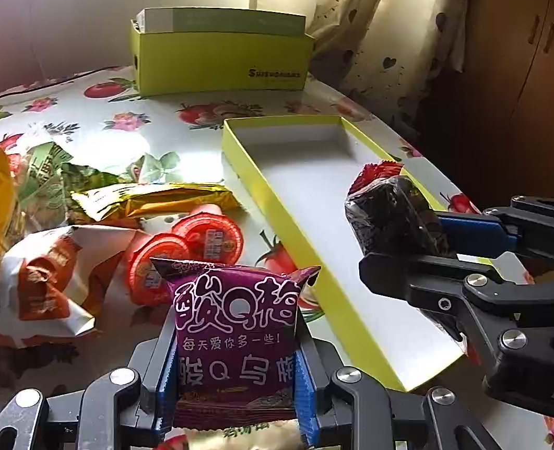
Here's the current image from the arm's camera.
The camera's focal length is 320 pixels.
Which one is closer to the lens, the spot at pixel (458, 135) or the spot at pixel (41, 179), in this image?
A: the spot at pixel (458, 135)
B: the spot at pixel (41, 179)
B
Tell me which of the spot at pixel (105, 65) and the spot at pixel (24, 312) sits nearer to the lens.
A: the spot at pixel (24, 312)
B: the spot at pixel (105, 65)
A
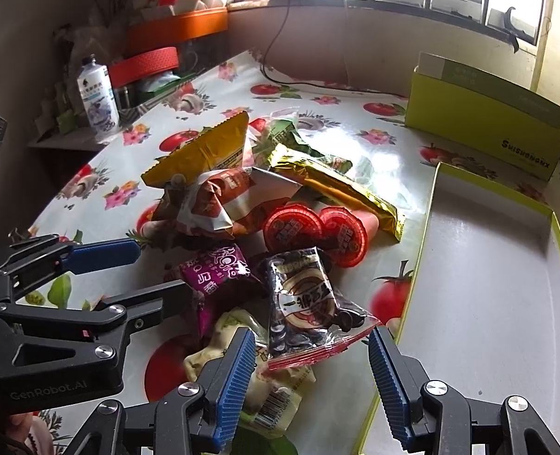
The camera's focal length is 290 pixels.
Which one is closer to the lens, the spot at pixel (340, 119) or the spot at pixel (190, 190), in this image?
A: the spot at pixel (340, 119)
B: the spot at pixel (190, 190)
B
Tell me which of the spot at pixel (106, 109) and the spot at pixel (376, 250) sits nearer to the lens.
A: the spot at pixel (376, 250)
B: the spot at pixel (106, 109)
A
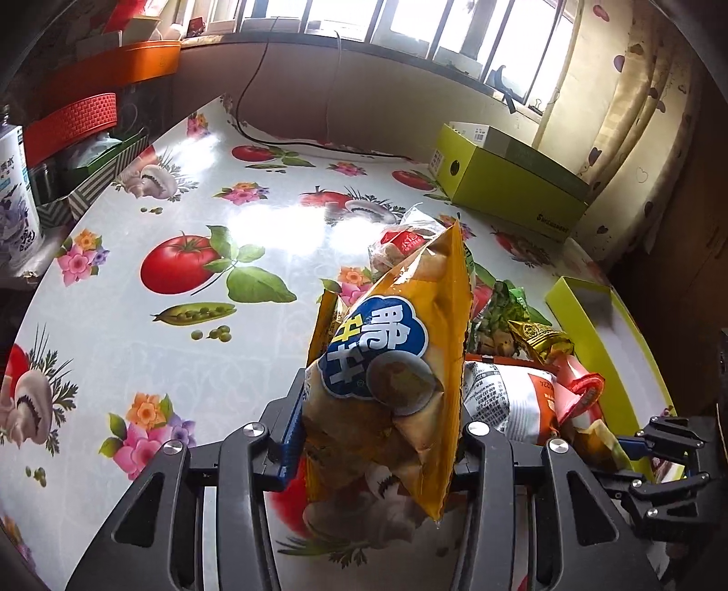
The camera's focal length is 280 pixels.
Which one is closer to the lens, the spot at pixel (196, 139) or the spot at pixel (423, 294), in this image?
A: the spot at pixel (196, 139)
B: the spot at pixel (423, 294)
B
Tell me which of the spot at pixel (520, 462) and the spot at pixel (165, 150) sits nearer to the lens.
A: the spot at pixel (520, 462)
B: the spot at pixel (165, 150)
A
